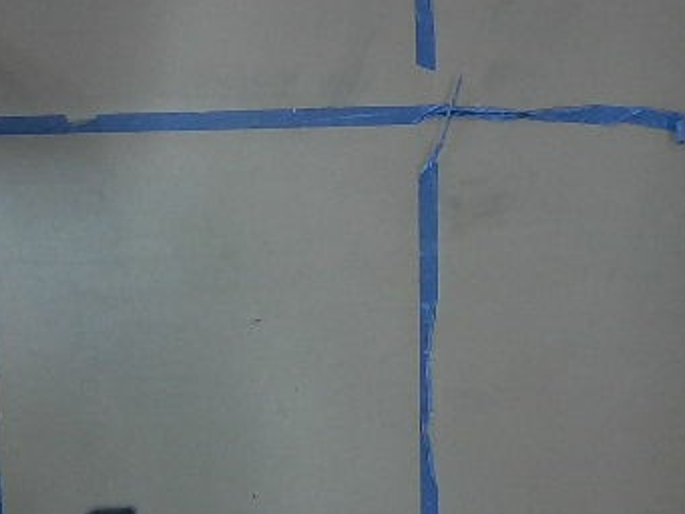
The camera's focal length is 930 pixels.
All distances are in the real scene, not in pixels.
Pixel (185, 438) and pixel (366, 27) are 243 millimetres apart.
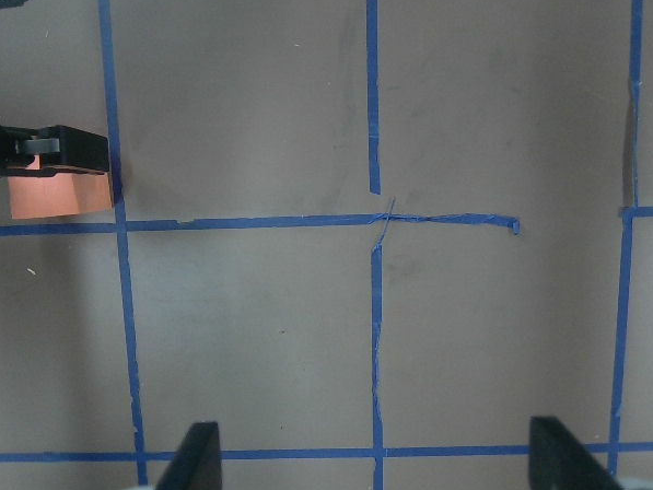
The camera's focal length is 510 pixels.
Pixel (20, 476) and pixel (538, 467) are 571 millimetres apart.
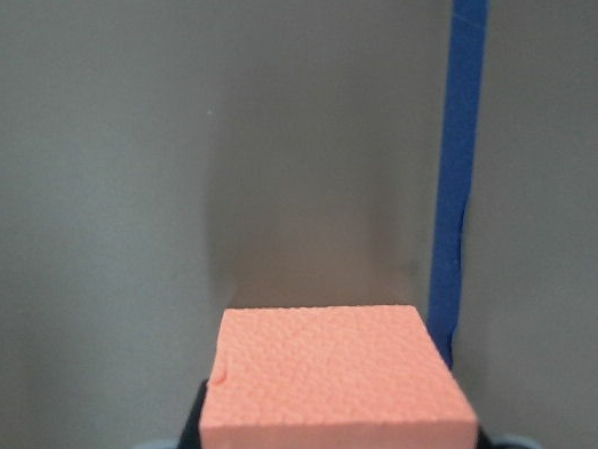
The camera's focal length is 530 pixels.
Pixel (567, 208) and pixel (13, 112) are 164 millimetres apart.
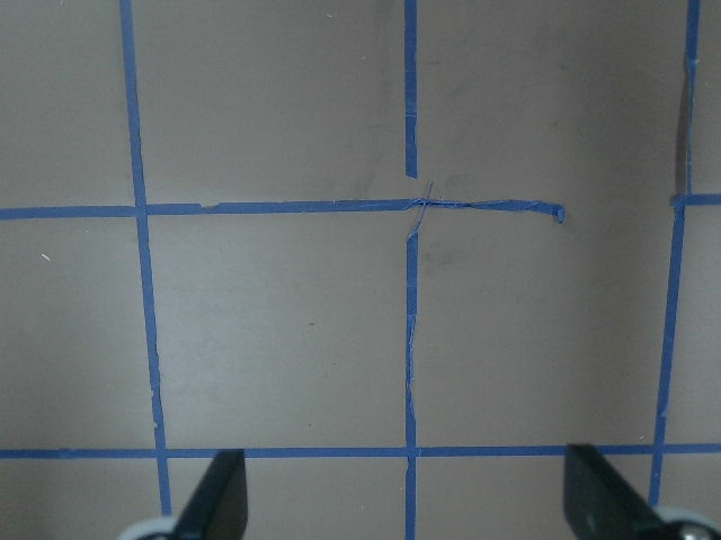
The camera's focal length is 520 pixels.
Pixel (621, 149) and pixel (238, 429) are 433 millimetres apart.
